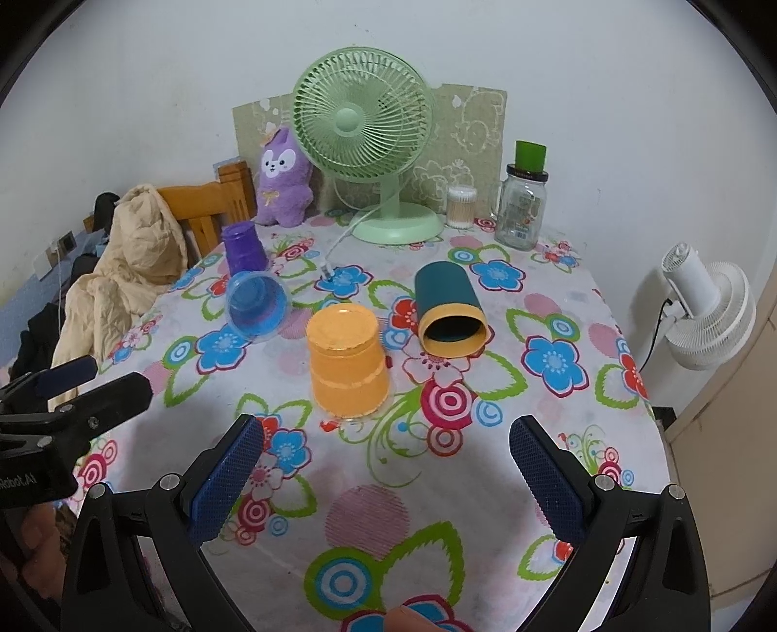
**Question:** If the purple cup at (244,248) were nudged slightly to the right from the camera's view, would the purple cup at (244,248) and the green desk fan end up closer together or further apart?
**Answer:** closer together

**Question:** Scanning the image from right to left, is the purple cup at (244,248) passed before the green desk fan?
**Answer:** no

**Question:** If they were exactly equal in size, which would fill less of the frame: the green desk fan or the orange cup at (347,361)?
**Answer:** the green desk fan

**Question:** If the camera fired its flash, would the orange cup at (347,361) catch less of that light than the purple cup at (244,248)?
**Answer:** no

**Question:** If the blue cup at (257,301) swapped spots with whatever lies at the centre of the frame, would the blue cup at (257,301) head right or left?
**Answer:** right

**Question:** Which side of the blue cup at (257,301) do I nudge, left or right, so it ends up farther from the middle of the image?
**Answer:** right

